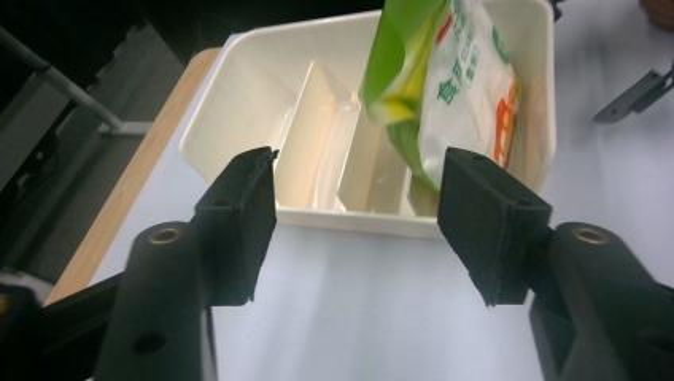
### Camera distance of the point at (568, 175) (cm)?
24.5 cm

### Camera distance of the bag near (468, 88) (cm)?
18.0 cm

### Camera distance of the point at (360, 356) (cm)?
22.6 cm

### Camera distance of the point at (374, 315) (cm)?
23.6 cm

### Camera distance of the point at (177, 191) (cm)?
36.3 cm

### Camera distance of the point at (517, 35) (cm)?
23.0 cm

